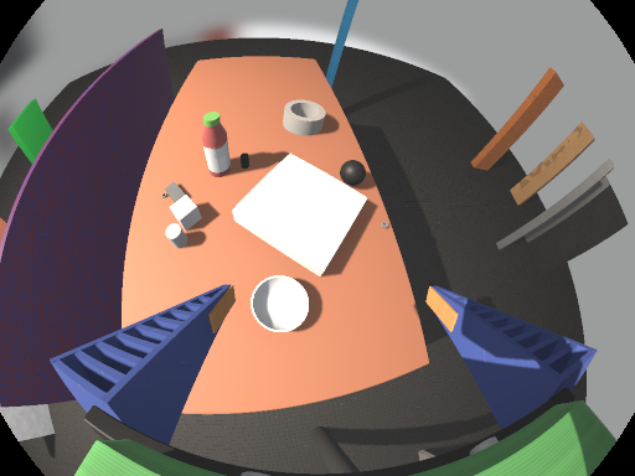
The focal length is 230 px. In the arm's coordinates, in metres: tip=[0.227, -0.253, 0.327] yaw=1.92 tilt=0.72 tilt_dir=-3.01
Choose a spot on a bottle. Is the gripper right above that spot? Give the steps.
Bottle: at (216, 145)
Going straight down, the gripper lands at: (291, 326)
Offset right in the picture ≈ -0.163 m
Offset up in the picture ≈ 0.283 m
Picture right, in the arm's axes = (cos(yaw), sin(yaw)) = (cos(1.92), sin(1.92)) = (-0.342, 0.940)
Picture up, in the arm's axes = (-sin(yaw), cos(yaw)) = (-0.940, -0.342)
Move = offset right * picture right + offset up * picture up = -0.163 * (-0.342, 0.940) + 0.283 * (-0.940, -0.342) = (-0.210, -0.250) m
Target = tip + move = (0.227, -0.253) + (-0.210, -0.250) = (0.017, -0.503) m
Length of the move = sqrt((-0.210)^2 + (-0.250)^2) = 0.326 m
Lined up (within 0.02 m)? 0.326 >= 0.02, so no
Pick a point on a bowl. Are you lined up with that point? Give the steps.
Bowl: at (279, 304)
Going straight down, the gripper lands at: (291, 326)
Offset right in the picture ≈ -0.019 m
Offset up in the picture ≈ 0.035 m
Picture right, in the arm's axes = (cos(yaw), sin(yaw)) = (cos(1.92), sin(1.92)) = (-0.342, 0.940)
Picture up, in the arm's axes = (-sin(yaw), cos(yaw)) = (-0.940, -0.342)
Move = offset right * picture right + offset up * picture up = -0.019 * (-0.342, 0.940) + 0.035 * (-0.940, -0.342) = (-0.026, -0.030) m
Target = tip + move = (0.227, -0.253) + (-0.026, -0.030) = (0.201, -0.283) m
Length of the move = sqrt((-0.026)^2 + (-0.030)^2) = 0.040 m
Lined up (within 0.02 m)? 0.040 >= 0.02, so no
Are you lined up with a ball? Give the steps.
Ball: at (352, 172)
Going straight down, the gripper lands at: (291, 326)
Offset right in the picture ≈ 0.105 m
Offset up in the picture ≈ 0.293 m
Picture right, in the arm's axes = (cos(yaw), sin(yaw)) = (cos(1.92), sin(1.92)) = (-0.342, 0.940)
Picture up, in the arm's axes = (-sin(yaw), cos(yaw)) = (-0.940, -0.342)
Move = offset right * picture right + offset up * picture up = 0.105 * (-0.342, 0.940) + 0.293 * (-0.940, -0.342) = (-0.311, -0.002) m
Target = tip + move = (0.227, -0.253) + (-0.311, -0.002) = (-0.084, -0.255) m
Length of the move = sqrt((-0.311)^2 + (-0.002)^2) = 0.311 m
Lined up (within 0.02 m)? 0.311 >= 0.02, so no
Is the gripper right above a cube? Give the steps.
Cube: at (186, 212)
Going straight down, the gripper lands at: (291, 326)
Offset right in the picture ≈ -0.195 m
Offset up in the picture ≈ 0.165 m
Picture right, in the arm's axes = (cos(yaw), sin(yaw)) = (cos(1.92), sin(1.92)) = (-0.342, 0.940)
Picture up, in the arm's axes = (-sin(yaw), cos(yaw)) = (-0.940, -0.342)
Move = offset right * picture right + offset up * picture up = -0.195 * (-0.342, 0.940) + 0.165 * (-0.940, -0.342) = (-0.088, -0.240) m
Target = tip + move = (0.227, -0.253) + (-0.088, -0.240) = (0.139, -0.493) m
Length of the move = sqrt((-0.088)^2 + (-0.240)^2) = 0.256 m
Lined up (within 0.02 m)? 0.256 >= 0.02, so no
